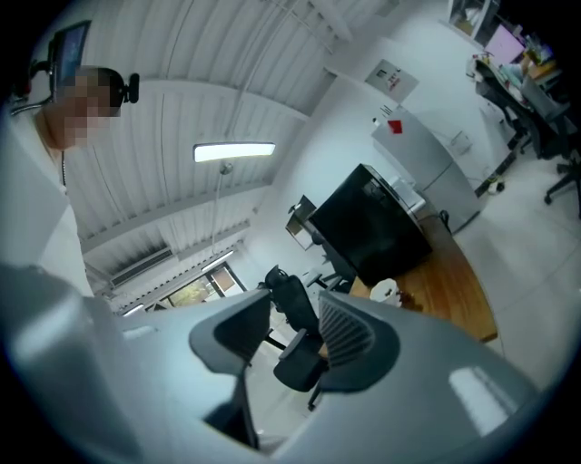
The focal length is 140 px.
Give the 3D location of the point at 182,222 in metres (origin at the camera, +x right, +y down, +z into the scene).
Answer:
(-2.052, -0.073, 2.154)

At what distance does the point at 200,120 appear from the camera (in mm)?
1109

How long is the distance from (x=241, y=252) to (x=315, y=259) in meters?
3.00

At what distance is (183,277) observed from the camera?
10.843 feet

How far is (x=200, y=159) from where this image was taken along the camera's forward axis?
1.20 metres

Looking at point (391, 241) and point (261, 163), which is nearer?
point (391, 241)

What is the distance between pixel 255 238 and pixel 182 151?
335.0 cm

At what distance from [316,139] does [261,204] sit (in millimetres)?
2145

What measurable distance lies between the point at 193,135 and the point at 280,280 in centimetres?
182.2

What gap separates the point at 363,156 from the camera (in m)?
1.78

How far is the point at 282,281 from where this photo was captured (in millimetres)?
1048

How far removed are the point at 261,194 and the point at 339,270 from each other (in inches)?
110.23

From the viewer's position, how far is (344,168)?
2032 mm

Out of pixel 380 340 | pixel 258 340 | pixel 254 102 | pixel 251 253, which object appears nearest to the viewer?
pixel 380 340

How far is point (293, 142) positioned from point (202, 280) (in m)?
4.82

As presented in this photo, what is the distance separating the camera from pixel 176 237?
2.31 metres

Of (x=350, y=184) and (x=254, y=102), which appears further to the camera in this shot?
(x=254, y=102)

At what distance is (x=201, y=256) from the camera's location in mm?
3588

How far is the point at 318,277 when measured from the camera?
1541mm

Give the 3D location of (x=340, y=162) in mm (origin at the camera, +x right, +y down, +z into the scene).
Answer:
(798, -1038, 2031)

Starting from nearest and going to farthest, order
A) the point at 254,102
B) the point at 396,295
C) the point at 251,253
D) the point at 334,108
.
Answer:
1. the point at 396,295
2. the point at 254,102
3. the point at 334,108
4. the point at 251,253

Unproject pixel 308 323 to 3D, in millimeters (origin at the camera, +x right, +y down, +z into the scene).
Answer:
(129, 767, 933)

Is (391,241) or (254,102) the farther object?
(254,102)
